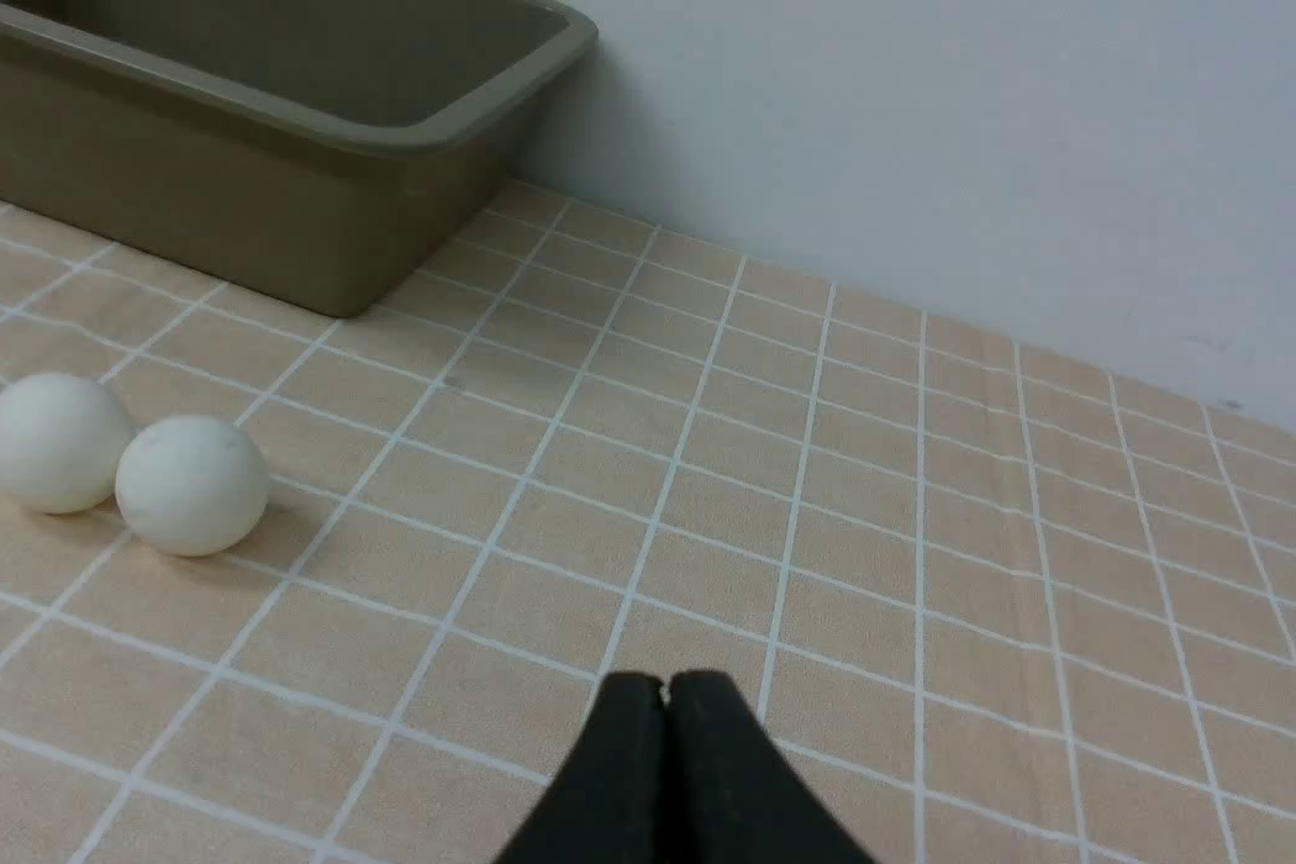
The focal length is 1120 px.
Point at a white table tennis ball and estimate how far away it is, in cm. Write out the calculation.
Location: (58, 423)
Edge pixels: (26, 507), (78, 377)
Size in the image = sqrt((78 - 26)^2 + (507 - 377)^2) = 140 px
Physical size: about 3.9 cm
Distance = focal length * physical size / size in the image = 1120 * 3.9 / 140 = 31.2 cm
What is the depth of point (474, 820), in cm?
28.1
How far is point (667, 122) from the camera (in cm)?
56.9
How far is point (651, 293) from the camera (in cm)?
53.1
